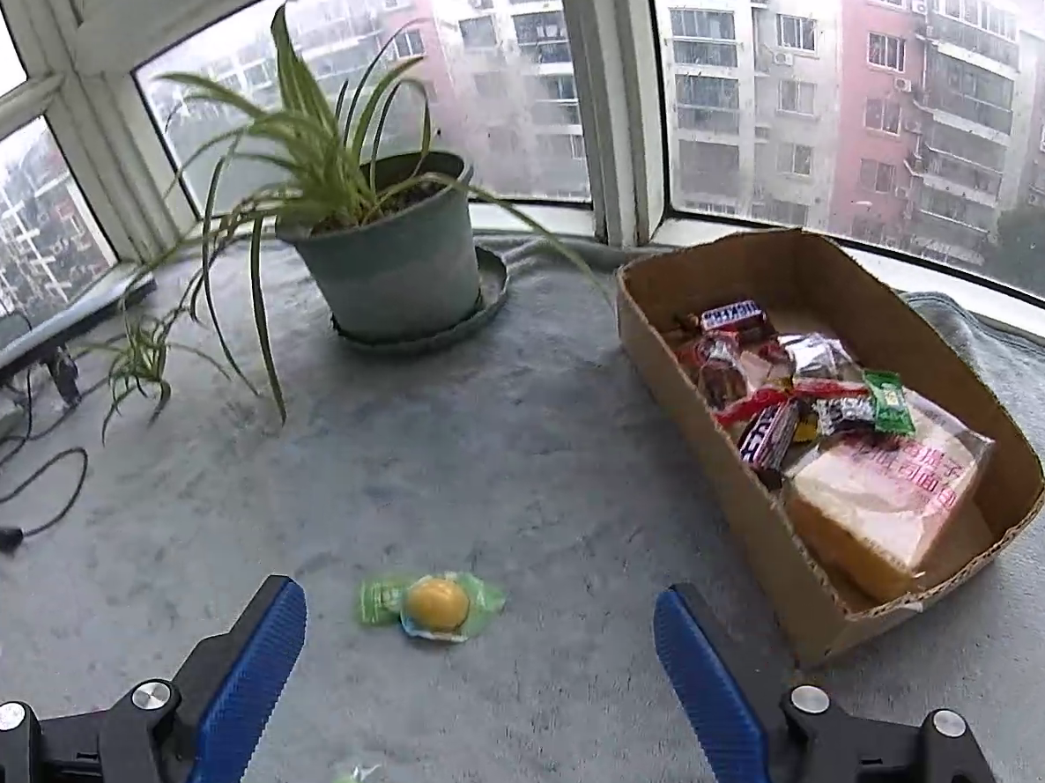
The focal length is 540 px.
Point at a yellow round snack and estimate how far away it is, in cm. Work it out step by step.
Location: (435, 604)
Edge pixels: (403, 599), (469, 609)
Apparent size = sqrt((469 - 403)**2 + (609 - 599)**2) = 67 px
Actual size ~ 3.3 cm
Distance = focal length * actual size / apparent size = 540 * 3.3 / 67 = 26.6 cm
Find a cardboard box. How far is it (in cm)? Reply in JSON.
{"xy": [803, 278], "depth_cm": 34.3}
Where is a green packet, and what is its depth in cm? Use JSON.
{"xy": [891, 398], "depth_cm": 22.6}
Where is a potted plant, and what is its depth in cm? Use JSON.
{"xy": [381, 231], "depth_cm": 32.6}
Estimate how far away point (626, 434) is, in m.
0.318
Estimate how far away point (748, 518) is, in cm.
22.8
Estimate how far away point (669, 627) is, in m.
0.101
